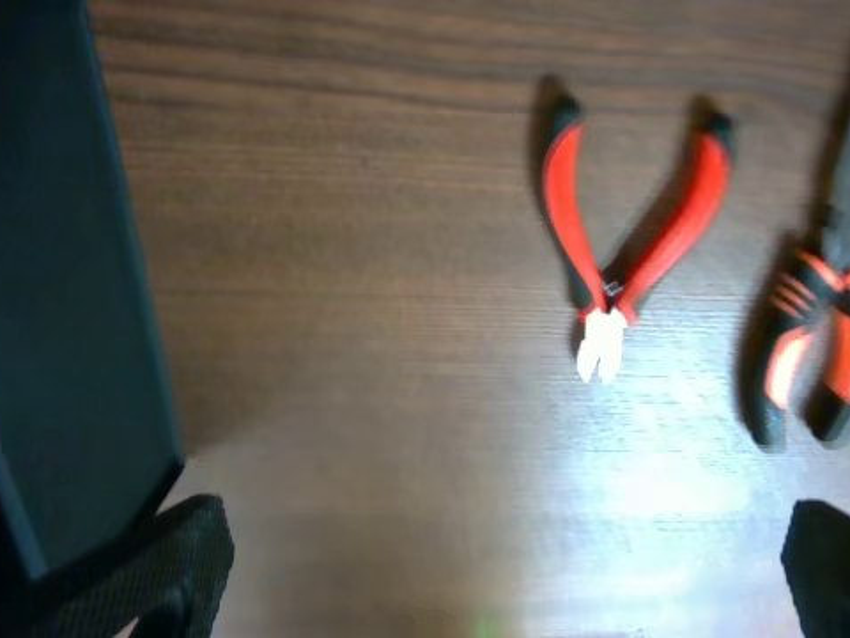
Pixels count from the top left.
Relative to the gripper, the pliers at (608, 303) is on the right.
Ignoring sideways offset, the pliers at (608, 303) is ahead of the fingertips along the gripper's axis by 13.5 cm.
